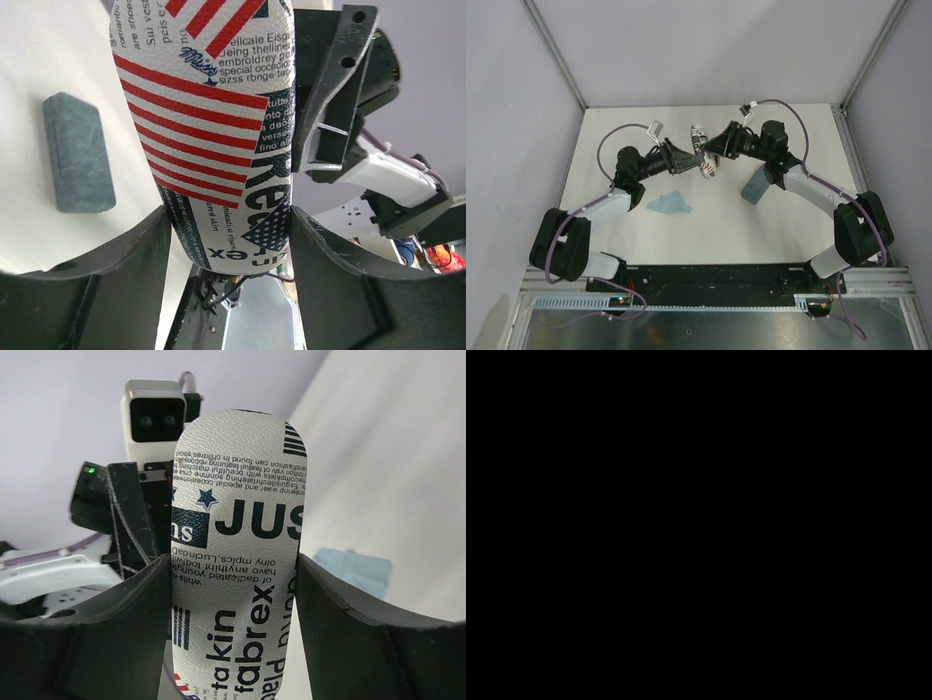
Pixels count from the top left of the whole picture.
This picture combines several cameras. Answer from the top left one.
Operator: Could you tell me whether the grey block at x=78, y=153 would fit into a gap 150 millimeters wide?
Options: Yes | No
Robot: Yes
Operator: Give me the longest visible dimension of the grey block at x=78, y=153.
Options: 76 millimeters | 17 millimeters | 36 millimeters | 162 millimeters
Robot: 162 millimeters
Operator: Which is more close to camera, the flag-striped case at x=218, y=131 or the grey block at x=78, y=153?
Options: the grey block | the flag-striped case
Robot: the flag-striped case
